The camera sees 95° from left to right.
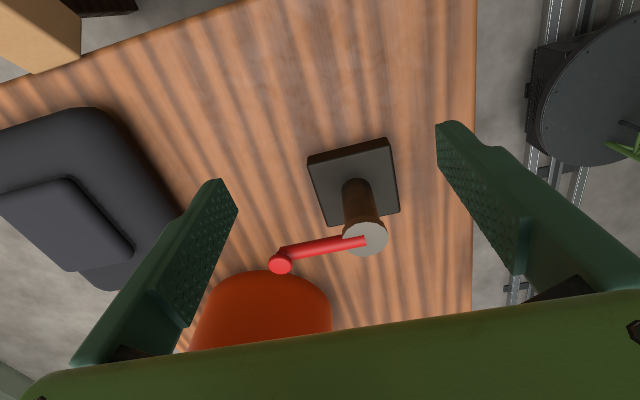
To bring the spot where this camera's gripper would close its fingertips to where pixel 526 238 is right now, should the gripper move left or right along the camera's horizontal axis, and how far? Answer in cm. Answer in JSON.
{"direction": "right", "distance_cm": 5.0}

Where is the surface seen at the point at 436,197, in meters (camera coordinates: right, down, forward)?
(0.237, -0.005, 0.597)

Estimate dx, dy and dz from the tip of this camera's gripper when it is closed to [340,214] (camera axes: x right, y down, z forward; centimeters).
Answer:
(3.6, 4.2, 42.6)

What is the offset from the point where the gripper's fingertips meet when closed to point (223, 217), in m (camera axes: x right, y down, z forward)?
(-0.050, 0.022, -0.004)

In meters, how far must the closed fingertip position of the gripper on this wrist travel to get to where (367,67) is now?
0.376

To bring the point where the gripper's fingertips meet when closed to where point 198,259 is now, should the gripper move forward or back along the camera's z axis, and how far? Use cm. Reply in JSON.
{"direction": "back", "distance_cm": 3.0}

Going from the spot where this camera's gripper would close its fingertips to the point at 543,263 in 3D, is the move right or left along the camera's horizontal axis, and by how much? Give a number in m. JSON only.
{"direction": "right", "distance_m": 0.052}

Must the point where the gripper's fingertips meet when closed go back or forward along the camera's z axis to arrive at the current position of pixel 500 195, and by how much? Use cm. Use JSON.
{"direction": "back", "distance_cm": 6.3}

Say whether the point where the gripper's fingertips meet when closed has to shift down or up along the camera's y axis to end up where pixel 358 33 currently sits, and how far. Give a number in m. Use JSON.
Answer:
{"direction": "up", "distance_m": 0.232}

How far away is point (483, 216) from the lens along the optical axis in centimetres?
9.6

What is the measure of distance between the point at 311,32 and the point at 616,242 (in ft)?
1.505

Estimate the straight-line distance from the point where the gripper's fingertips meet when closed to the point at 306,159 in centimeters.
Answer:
41.0

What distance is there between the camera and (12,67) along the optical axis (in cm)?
113.1

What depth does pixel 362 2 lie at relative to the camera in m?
0.413

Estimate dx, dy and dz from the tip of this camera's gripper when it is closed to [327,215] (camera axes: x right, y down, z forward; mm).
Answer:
(11, 44, 428)

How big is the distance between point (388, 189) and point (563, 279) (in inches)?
18.89

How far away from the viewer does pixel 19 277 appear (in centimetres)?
180.2

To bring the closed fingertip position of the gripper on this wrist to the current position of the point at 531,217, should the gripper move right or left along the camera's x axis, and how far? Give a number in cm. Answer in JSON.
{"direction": "right", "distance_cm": 4.9}

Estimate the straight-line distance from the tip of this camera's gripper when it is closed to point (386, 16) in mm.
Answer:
384

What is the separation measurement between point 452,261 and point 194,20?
699 mm
